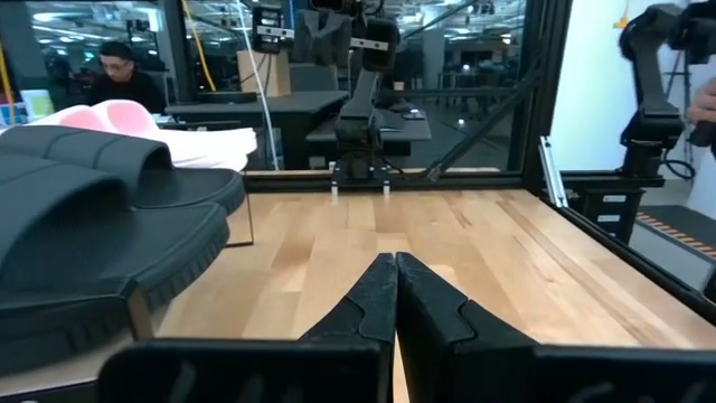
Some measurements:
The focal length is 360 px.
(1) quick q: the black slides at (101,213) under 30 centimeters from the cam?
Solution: Yep.
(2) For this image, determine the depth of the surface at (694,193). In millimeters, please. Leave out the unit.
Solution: 2896
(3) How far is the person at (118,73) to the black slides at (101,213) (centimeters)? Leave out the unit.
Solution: 259.7
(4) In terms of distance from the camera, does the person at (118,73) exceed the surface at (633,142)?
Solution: Yep.
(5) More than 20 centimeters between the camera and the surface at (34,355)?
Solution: Nope.
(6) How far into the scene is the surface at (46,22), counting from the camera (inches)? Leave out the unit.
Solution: 94.8
